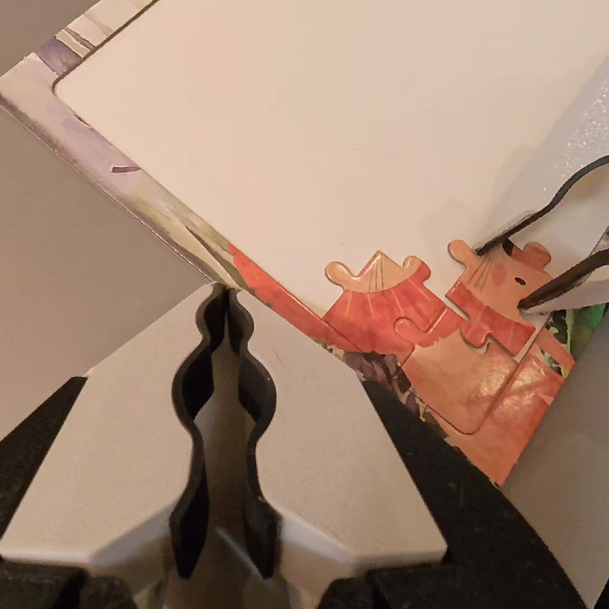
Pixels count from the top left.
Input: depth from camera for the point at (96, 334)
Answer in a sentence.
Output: The depth of the point at (96, 334) is 5.5 in.
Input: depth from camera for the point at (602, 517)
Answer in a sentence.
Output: The depth of the point at (602, 517) is 6.6 in.
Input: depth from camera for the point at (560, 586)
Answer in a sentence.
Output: The depth of the point at (560, 586) is 2.5 in.
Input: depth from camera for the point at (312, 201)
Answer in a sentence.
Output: The depth of the point at (312, 201) is 6.9 in.
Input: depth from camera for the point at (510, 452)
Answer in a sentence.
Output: The depth of the point at (510, 452) is 6.5 in.
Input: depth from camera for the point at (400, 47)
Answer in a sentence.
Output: The depth of the point at (400, 47) is 8.2 in.
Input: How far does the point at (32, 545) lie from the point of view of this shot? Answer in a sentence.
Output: The camera depth at the point at (32, 545) is 2.3 in.
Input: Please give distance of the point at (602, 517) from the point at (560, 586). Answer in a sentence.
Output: As the crow flies, the point at (602, 517) to the point at (560, 586) is 5.0 in.
